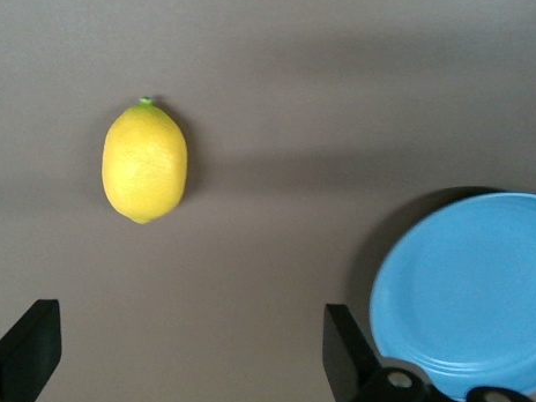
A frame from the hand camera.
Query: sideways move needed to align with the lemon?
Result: Left by 4.4 centimetres
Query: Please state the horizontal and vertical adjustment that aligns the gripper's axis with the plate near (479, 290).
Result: Right by 23.4 centimetres, down by 7.3 centimetres
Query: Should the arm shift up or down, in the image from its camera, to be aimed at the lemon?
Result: Up
